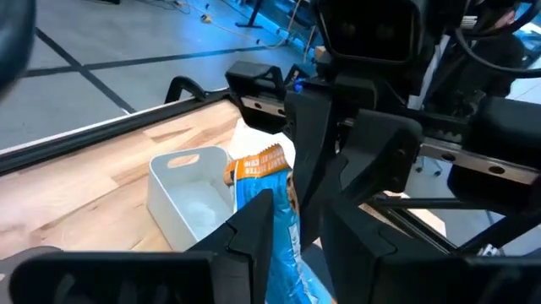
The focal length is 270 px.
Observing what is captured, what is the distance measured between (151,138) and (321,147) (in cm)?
46.5

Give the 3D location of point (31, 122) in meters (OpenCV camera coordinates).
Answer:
(-1.279, -0.171, 1.437)

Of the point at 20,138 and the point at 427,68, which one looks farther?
the point at 20,138

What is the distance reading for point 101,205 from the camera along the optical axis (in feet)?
1.260

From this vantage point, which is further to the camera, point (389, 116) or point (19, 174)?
point (19, 174)

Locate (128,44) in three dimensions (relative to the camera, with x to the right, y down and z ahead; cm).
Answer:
(-132.3, -101.4, 248.3)

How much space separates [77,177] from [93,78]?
1.900 metres

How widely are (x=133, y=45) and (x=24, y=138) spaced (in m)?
1.490

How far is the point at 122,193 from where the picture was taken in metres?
0.415

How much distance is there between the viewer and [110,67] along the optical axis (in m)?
2.103

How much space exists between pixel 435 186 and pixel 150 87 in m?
3.142

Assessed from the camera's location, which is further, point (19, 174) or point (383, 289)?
point (19, 174)

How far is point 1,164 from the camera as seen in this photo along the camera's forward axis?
349mm

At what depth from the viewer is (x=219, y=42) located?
353.0 centimetres

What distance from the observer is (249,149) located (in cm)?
55.9

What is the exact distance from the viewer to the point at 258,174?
13.4cm

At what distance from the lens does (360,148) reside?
0.455ft
